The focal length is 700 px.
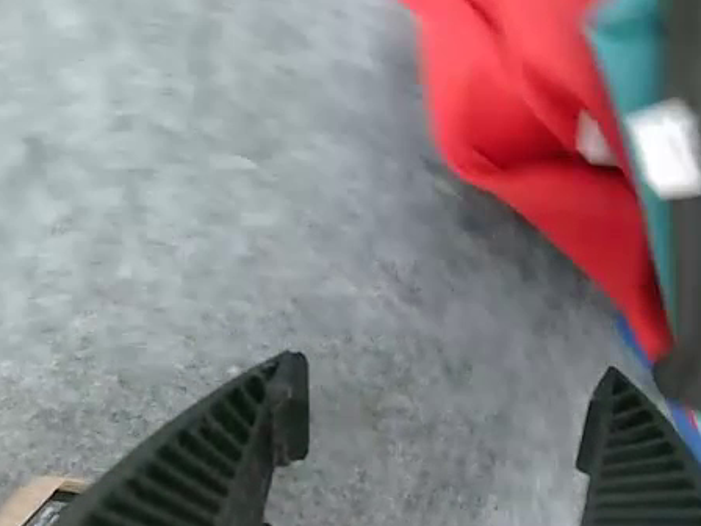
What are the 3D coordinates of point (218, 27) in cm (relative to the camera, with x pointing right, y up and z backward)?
(-3.8, 6.8, -20.4)

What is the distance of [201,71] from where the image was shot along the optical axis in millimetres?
205

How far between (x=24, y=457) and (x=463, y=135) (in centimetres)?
16.0

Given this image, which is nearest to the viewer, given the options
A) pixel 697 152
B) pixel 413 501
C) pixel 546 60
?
pixel 697 152

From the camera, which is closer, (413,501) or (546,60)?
(546,60)

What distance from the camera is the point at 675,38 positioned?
141 millimetres

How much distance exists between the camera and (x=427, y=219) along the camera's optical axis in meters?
0.220

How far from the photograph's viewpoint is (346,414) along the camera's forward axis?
22.5 centimetres

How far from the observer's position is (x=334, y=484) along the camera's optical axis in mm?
228

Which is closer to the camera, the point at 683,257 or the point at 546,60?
the point at 683,257

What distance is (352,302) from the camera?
22.0 cm

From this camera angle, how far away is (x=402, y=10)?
210 mm

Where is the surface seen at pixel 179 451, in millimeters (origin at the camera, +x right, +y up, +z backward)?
(-25, -27, -102)

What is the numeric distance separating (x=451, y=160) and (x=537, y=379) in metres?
0.086

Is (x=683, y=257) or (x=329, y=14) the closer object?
(x=683, y=257)

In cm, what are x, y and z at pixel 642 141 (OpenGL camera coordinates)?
(5.8, 2.4, -13.9)

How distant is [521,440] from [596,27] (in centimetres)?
13.4

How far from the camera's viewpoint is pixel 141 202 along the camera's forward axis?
20.8cm

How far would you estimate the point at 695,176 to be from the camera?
0.139 m

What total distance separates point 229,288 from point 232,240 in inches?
0.59

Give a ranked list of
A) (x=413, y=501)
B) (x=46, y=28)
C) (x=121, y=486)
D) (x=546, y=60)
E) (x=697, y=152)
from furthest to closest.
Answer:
(x=413, y=501), (x=46, y=28), (x=546, y=60), (x=697, y=152), (x=121, y=486)

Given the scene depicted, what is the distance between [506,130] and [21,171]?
0.136m

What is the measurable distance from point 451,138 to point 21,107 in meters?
0.121
